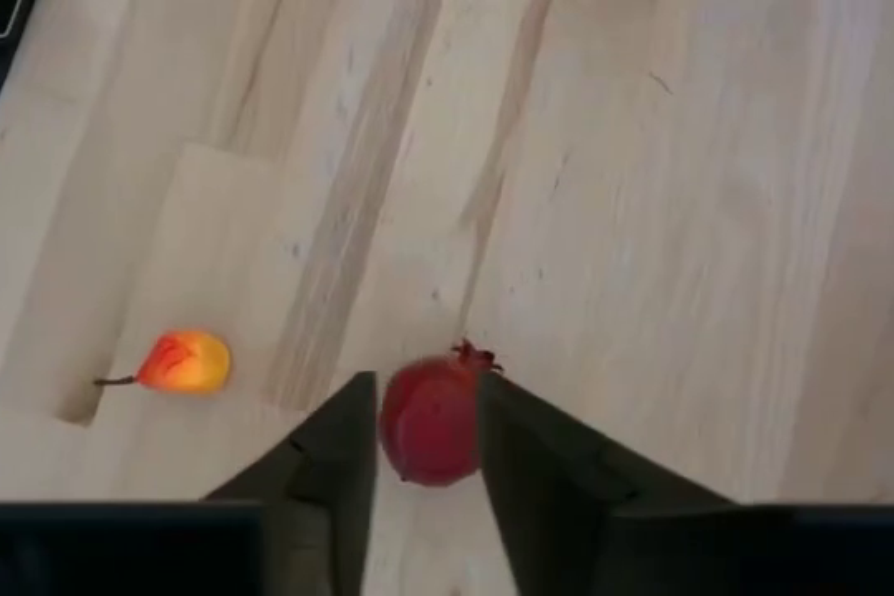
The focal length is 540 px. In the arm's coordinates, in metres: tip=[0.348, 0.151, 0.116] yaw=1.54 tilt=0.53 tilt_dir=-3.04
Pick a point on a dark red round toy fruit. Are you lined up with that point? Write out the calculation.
Dark red round toy fruit: pixel (431, 419)
Spot straight below the gripper: (418, 390)
Error right in the picture ≈ 0.004 m
Error up in the picture ≈ -0.010 m
Picture right, in the arm's axes = (cos(yaw), sin(yaw)) = (cos(1.54), sin(1.54)) = (0.031, 1.000)
Picture up, in the arm's axes = (-sin(yaw), cos(yaw)) = (-1.000, 0.031)
Move = error right × picture right + error up × picture up = 0.004 × (0.031, 1.000) + (-0.010) × (-1.000, 0.031) = (0.010, 0.004) m
Goal = tip + move = (0.348, 0.151) + (0.010, 0.004) = (0.358, 0.155) m
Length of the move = √(0.010² + 0.004²) = 0.011 m
Lined up (within 0.02 m)? 0.011 < 0.02, so yes
